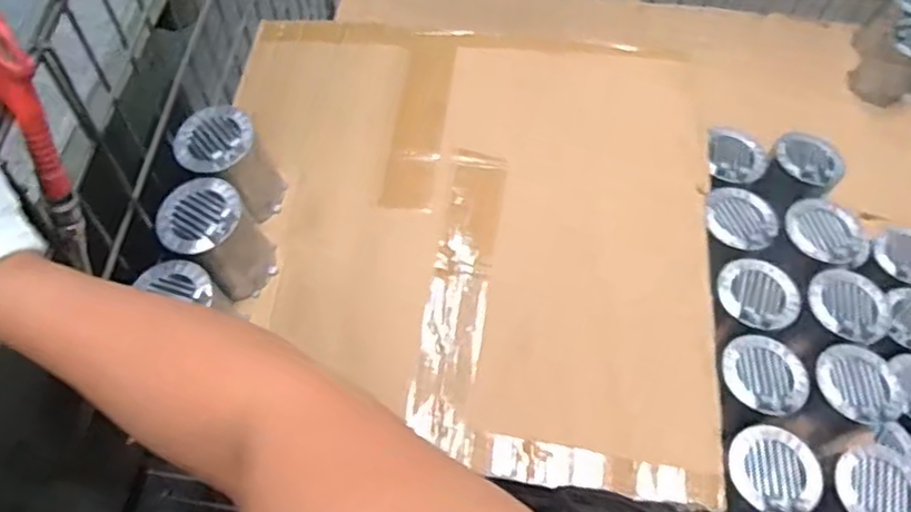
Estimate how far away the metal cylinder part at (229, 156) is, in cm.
79.2
